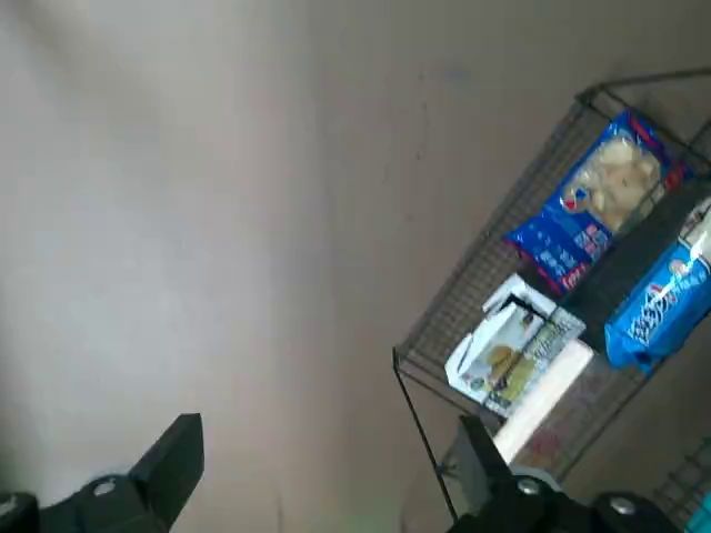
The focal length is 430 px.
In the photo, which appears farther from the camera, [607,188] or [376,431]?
[376,431]

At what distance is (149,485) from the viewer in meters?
0.106

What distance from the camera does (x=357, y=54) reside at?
52.6cm

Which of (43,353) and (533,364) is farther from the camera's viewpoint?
(43,353)

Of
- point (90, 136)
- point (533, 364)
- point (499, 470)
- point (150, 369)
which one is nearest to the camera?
point (499, 470)

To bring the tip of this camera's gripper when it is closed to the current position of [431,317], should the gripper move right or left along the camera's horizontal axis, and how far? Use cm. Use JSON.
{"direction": "right", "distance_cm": 10.9}

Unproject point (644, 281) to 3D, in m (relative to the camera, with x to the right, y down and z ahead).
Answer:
(0.246, 0.011, 0.364)

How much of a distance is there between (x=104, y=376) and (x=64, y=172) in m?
0.301

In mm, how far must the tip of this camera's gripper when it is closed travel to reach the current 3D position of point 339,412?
488

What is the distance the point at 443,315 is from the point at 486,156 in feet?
0.699

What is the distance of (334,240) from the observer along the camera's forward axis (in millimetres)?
573

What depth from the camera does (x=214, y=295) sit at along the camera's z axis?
1.976 ft

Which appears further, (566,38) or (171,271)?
(171,271)

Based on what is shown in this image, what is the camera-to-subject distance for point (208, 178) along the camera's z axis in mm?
572

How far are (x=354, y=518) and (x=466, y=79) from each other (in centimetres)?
63.9

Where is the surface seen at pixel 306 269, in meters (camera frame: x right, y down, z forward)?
(-0.069, 0.001, 0.583)

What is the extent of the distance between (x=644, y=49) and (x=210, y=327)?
2.137 feet

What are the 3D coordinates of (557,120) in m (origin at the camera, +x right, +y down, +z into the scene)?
(0.244, -0.180, 0.520)

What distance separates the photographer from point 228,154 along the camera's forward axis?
0.563m

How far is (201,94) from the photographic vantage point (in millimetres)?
551

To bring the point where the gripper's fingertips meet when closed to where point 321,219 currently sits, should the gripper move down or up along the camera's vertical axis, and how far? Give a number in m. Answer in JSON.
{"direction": "up", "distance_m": 0.119}

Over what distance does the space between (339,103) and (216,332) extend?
1.167 feet

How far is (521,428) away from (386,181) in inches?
12.79

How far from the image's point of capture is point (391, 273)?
0.574 metres

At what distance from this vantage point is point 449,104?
1.732 ft

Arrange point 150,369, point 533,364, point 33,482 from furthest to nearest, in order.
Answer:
point 33,482 > point 150,369 > point 533,364

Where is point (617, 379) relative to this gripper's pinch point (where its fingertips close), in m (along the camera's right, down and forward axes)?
(0.247, 0.047, 0.236)
